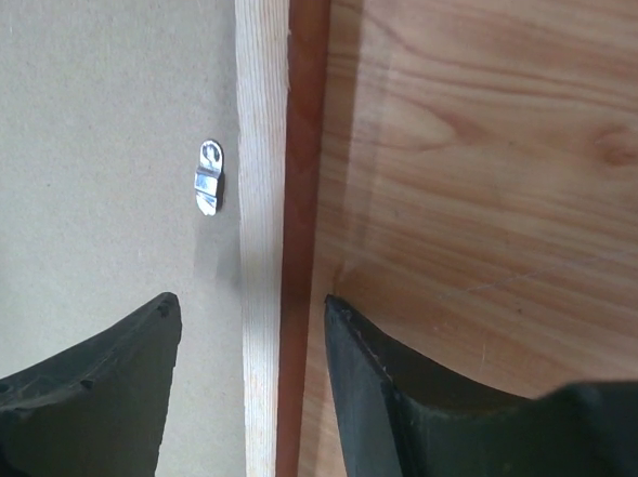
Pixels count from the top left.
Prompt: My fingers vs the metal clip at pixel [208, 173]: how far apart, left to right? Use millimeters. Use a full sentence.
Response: Lining my fingers up with the metal clip at pixel [208, 173] takes a sideways move of 15 mm to the left.

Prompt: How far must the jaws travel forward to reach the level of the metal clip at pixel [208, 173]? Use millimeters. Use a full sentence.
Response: Ignoring sideways offset, the metal clip at pixel [208, 173] is ahead of the fingertips along the tool axis by 33 mm.

